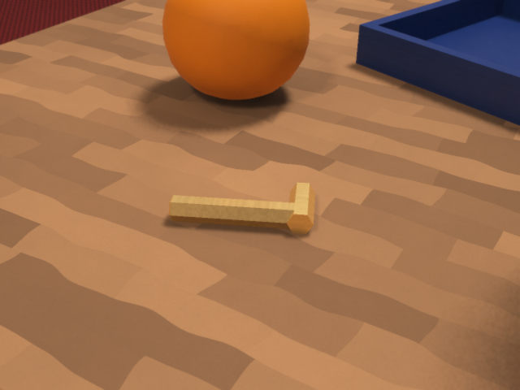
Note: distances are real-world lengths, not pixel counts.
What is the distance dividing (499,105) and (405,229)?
10.5 cm

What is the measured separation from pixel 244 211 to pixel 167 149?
0.207ft

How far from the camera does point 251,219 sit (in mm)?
212

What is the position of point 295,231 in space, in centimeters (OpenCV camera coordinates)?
(1.2, 1.2, 21.3)

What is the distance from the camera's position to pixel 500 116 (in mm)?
288

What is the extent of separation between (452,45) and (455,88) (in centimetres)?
6.8

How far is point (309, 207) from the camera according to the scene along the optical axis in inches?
8.45

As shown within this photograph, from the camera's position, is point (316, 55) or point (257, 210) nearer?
point (257, 210)

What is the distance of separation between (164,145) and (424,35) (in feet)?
0.585

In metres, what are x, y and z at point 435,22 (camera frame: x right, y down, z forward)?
(0.099, -0.097, 0.365)

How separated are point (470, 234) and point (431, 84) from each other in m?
0.118

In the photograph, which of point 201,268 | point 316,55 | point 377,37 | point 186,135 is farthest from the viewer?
point 316,55

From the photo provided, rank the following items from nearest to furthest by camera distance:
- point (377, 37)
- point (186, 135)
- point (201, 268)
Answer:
point (201, 268), point (186, 135), point (377, 37)

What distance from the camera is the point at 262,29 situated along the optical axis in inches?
10.39

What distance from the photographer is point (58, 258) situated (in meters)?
0.201

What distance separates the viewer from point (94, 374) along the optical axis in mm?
162

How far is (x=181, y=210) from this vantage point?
21.4 centimetres

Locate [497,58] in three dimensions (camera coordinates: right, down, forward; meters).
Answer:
(0.126, -0.073, 0.344)

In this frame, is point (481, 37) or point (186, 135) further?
point (481, 37)

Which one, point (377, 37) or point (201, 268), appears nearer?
point (201, 268)

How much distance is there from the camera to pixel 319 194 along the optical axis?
23.4 cm

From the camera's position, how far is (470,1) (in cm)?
37.9
